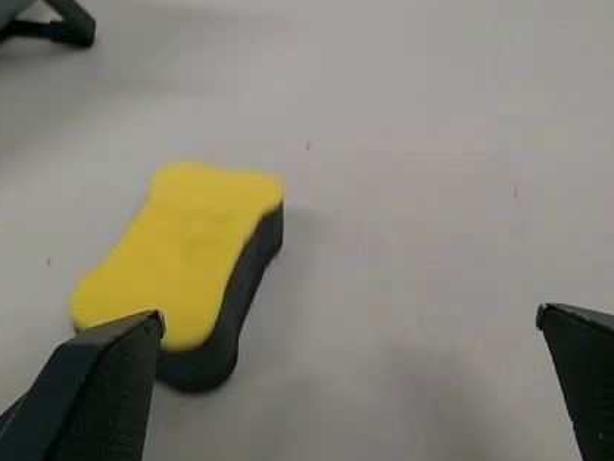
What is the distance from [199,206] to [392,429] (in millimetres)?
74

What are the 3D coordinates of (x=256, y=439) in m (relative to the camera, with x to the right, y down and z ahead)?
(-0.011, 0.045, 0.122)

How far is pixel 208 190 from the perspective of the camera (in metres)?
0.157

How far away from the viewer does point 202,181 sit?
0.160 m

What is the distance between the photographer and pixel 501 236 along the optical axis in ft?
0.577

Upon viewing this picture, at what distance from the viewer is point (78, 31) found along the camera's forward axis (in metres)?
0.253

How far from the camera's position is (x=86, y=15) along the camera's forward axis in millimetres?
252

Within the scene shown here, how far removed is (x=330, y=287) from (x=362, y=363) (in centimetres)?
2.6

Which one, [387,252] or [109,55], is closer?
[387,252]

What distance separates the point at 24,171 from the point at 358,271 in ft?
0.387

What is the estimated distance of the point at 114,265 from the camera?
135mm

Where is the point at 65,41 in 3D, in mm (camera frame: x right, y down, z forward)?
(-107, -83, 261)

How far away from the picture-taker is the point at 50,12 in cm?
28.2

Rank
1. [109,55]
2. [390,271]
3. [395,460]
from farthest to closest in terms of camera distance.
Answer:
1. [109,55]
2. [390,271]
3. [395,460]

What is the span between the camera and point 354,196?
0.617 ft

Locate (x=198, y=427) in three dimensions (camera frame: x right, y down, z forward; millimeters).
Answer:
(-24, 43, 123)

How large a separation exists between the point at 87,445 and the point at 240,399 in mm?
66

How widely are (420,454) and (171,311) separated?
0.061m

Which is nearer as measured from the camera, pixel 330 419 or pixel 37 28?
pixel 330 419

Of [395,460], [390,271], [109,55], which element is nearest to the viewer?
[395,460]

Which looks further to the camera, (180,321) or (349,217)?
(349,217)

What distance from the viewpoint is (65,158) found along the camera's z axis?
0.659 feet

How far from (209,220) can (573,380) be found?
0.301 ft
